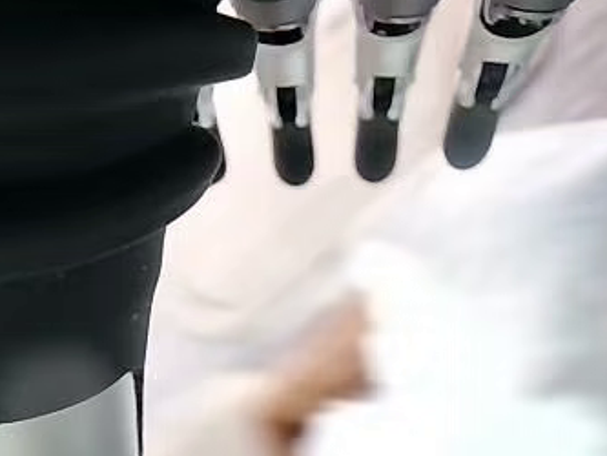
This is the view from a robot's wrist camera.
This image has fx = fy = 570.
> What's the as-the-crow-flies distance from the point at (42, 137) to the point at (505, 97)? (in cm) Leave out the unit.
14.1
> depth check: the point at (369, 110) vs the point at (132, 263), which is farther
point at (369, 110)
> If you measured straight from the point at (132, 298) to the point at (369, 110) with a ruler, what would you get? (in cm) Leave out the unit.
11.8
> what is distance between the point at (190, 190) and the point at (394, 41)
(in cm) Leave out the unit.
9.9
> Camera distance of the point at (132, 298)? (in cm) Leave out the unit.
6.5
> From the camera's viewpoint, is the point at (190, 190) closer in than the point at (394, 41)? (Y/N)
Y
